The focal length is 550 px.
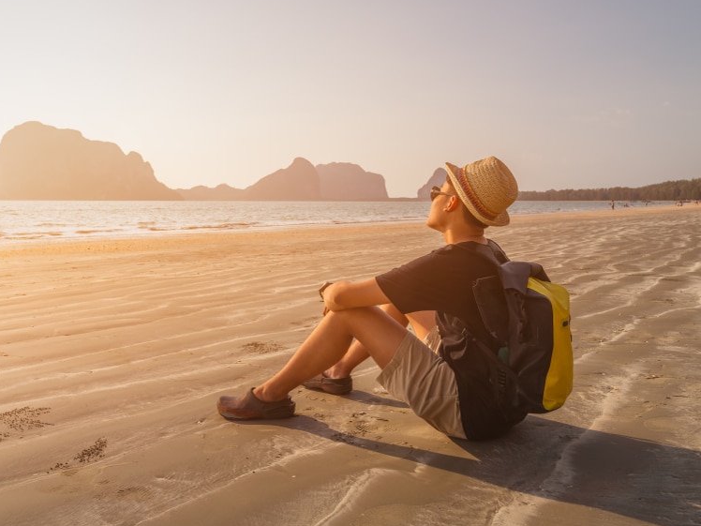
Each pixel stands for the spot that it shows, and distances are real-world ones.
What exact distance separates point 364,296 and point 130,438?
1.21 meters

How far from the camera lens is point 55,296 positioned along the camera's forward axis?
564cm

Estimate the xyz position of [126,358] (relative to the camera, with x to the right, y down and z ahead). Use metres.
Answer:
(-1.48, 0.63, 3.52)

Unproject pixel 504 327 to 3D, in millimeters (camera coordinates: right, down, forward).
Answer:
(602, 253, 2199)

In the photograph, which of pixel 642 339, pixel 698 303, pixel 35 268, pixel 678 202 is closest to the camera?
pixel 642 339

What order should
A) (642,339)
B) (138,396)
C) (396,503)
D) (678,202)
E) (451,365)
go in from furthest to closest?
(678,202)
(642,339)
(138,396)
(451,365)
(396,503)

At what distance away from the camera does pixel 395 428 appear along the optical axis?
263 centimetres

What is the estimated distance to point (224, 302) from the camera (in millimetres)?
5414

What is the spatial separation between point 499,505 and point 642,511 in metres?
0.47

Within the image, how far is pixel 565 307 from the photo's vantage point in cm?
217

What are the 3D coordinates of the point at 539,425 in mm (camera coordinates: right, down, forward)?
(891, 768, 2681)

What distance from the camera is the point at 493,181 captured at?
2287mm

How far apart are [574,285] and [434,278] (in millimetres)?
4803

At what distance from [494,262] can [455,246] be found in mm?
161

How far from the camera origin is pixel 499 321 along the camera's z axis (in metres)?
2.19

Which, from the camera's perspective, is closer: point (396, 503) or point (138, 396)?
point (396, 503)

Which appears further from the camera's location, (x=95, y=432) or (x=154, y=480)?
(x=95, y=432)

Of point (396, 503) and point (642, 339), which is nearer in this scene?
point (396, 503)

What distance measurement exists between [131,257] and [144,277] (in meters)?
3.15

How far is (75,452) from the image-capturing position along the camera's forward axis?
2.24m

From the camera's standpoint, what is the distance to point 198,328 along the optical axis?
433cm

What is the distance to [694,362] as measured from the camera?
3.62 m

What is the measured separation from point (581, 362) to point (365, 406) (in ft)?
5.09
